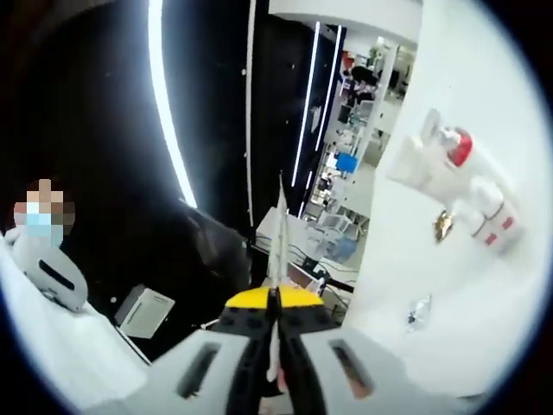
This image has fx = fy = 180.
**Question:** how far past the point at (192,146) is the point at (335,248), depth-wise
Give it in centimetres. No need to be exact. Just the number.
**Answer:** 143

**Question:** How far off is the point at (303,111) from whoever took this picture? Give it in centimetres. No need to be exact. Just the number.
**Answer:** 421

**Question:** What is the distance between the point at (160,310) and the point at (159,90), measured point to point? Give it in centimetres. No need to be exact. Just the number.
**Answer:** 298

**Question:** In terms of distance from the camera, does the point at (262,148) exceed the point at (159,90)?
**Answer:** yes

**Question:** Which one is closer to the lens, the point at (160,310) or the point at (327,127), in this image?
**Answer:** point at (160,310)

**Question:** How much is the distance from the point at (327,127) to the point at (303,111)? Give it in centimetres. No need to be exact. Just the number.
**Answer:** 129

